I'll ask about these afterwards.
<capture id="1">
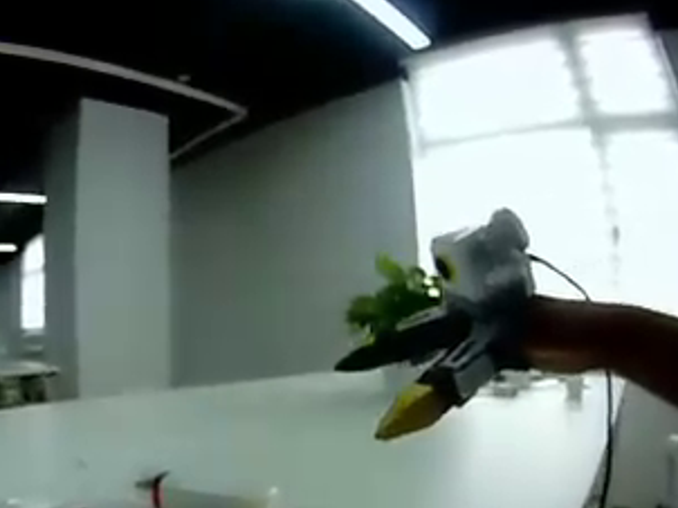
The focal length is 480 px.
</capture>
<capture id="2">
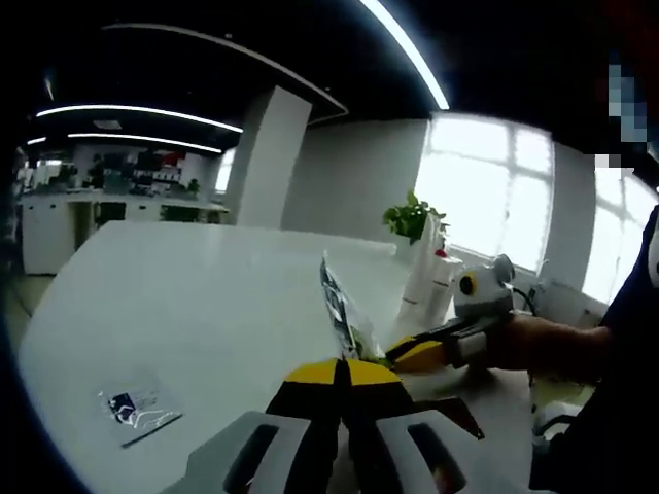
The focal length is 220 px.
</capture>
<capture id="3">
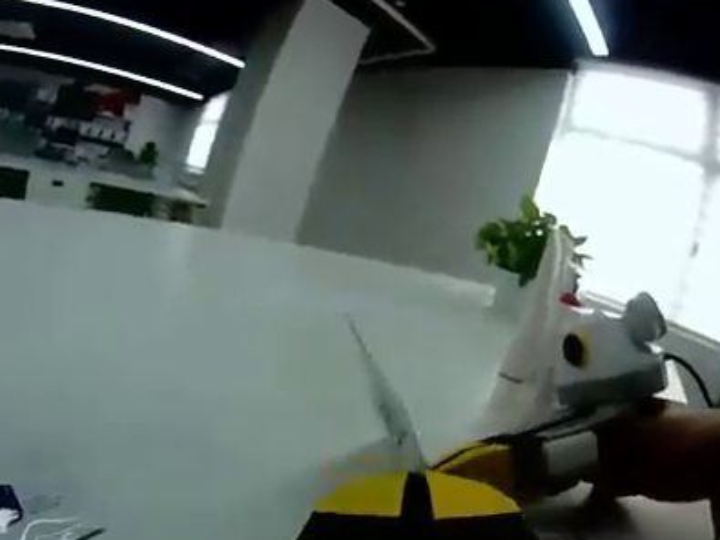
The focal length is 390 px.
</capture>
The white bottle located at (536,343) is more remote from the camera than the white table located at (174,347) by 0.06 metres.
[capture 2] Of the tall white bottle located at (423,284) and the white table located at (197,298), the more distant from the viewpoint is the tall white bottle.
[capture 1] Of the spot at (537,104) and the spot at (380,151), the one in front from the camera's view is the spot at (537,104).
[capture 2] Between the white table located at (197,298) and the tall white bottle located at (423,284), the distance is 0.35 metres.
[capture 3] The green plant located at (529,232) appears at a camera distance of 1.07 metres.
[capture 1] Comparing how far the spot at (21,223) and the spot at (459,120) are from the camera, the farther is the spot at (21,223).
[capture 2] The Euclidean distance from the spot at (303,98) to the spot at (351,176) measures 1.41 metres.
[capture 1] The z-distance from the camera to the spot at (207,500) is 0.40 metres.
